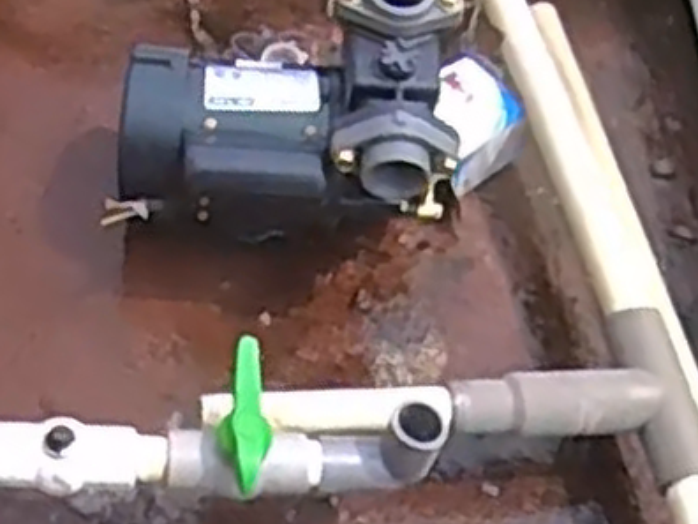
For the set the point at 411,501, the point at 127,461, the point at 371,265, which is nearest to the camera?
the point at 127,461

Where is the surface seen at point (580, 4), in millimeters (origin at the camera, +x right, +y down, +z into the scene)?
(211, -239, 1159)

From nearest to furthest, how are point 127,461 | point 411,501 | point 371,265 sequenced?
point 127,461 → point 411,501 → point 371,265

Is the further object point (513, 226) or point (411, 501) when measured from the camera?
point (513, 226)

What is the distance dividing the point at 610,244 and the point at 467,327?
0.402ft

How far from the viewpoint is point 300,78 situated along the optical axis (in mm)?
876

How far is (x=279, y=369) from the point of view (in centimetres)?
90.1

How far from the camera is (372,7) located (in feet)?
2.69

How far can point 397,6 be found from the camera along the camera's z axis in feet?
2.70

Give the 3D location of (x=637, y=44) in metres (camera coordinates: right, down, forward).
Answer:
(0.251, -0.194, 1.121)

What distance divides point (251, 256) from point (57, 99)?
0.719 ft

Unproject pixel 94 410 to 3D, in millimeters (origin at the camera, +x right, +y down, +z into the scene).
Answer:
(-180, 104, 867)

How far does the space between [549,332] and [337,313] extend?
0.15 meters

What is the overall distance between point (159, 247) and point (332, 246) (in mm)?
133

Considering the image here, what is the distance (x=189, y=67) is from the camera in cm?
86.5

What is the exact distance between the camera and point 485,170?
992mm

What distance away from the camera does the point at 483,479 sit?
87.3 centimetres

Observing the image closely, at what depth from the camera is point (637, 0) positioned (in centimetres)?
115.6

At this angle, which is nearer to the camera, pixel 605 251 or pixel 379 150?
pixel 379 150

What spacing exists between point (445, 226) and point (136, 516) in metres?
0.33

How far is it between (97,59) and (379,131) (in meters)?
0.35

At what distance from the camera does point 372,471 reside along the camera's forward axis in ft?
2.50
